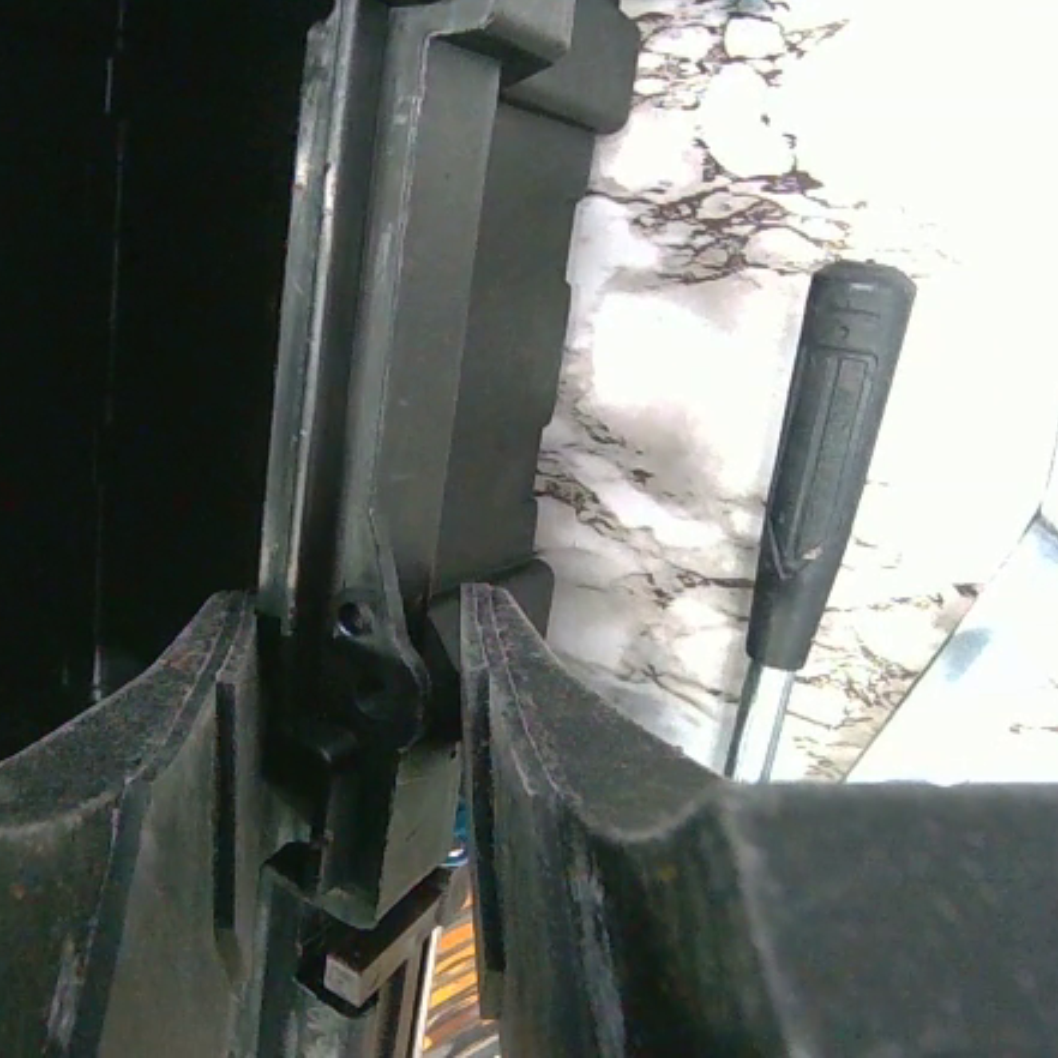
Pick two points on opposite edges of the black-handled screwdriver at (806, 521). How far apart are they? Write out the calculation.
Actual size ≈ 1.6 cm
Opposite edges: (766, 511), (847, 532)
Size in the image = √((847 − 766)² + (532 − 511)²) = 84 px
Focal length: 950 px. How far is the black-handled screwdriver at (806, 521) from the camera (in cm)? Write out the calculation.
Distance = focal length × actual size ÷ size in the image = 950 × 1.6 ÷ 84 = 18.1 cm
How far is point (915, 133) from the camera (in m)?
0.179
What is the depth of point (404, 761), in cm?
12.7
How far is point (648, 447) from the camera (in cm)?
21.7
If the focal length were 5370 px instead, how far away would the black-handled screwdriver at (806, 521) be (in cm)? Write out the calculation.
Distance = focal length × actual size ÷ size in the image = 5370 × 1.6 ÷ 84 = 102.3 cm
